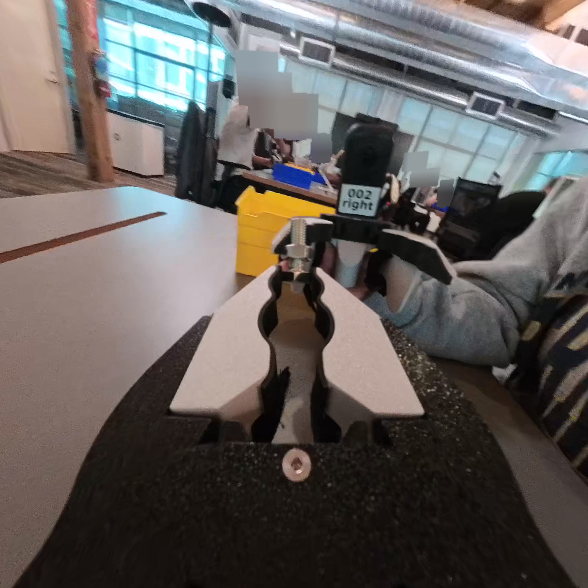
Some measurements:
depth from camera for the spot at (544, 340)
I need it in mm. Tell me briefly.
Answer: 279 millimeters or so.
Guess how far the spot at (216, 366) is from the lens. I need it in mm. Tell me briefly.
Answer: 75 millimeters, roughly.
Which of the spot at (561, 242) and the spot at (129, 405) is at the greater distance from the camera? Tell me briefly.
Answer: The spot at (561, 242) lies farther out.
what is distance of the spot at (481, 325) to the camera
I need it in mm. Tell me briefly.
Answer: That's 284 millimeters.
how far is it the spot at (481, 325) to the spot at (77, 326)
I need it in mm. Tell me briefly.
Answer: Around 408 millimeters.
